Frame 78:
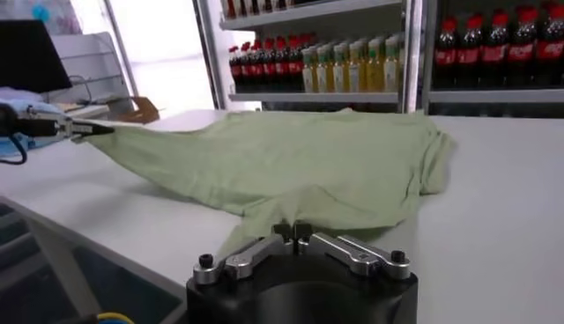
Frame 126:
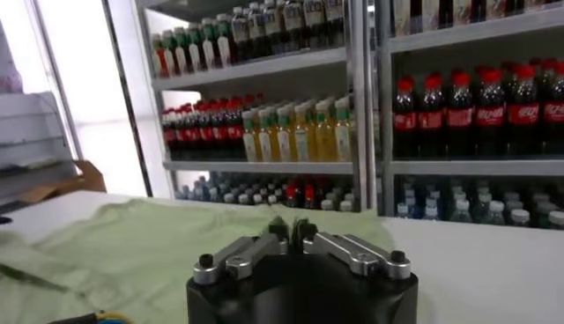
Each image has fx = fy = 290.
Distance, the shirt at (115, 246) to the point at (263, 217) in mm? Straight line: 219 mm.
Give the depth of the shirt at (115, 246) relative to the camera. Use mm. 418 mm, roughly.
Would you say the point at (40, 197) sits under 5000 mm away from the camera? yes
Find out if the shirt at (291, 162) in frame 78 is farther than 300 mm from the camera yes
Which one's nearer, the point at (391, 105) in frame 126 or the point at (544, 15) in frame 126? The closer one is the point at (544, 15) in frame 126.
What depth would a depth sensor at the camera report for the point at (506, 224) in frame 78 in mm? 303 mm, roughly.
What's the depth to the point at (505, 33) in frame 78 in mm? The camera is 926 mm from the point at (505, 33) in frame 78.
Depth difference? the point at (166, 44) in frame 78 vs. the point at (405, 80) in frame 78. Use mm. Around 1497 mm deeper.
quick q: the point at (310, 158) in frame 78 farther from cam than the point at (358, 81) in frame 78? no
